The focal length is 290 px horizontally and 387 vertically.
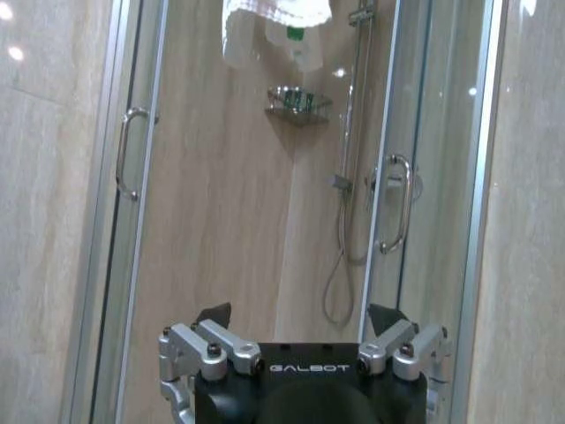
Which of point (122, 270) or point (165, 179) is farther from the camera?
point (165, 179)

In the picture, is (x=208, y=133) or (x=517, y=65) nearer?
(x=517, y=65)

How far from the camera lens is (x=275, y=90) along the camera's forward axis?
1419 millimetres

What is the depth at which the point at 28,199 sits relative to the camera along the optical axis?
0.89m

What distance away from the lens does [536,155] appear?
759mm

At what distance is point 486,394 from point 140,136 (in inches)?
40.08

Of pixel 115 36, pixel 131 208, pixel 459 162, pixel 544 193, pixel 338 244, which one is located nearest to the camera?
pixel 131 208

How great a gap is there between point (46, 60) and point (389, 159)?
103.7cm

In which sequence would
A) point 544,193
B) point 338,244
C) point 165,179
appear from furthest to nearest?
point 338,244 > point 165,179 > point 544,193

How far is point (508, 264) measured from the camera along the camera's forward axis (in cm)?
77.7

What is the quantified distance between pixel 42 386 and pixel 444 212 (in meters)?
1.34

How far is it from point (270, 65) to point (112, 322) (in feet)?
3.58

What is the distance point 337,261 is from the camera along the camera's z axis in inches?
46.87

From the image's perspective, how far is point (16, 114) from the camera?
0.86 meters

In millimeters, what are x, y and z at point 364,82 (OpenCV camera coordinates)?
(329, -417, 1203)

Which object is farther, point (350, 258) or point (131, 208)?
point (350, 258)

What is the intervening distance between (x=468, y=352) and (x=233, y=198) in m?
0.98

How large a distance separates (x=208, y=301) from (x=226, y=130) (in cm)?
57.3

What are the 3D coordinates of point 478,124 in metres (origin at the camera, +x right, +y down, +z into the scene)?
(0.546, -0.195, 0.814)

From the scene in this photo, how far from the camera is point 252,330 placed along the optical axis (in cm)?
141.3

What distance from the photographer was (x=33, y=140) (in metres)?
0.89

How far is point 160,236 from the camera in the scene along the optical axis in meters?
1.13

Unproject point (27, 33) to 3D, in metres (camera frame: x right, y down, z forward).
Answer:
(-0.768, -0.409, 0.868)
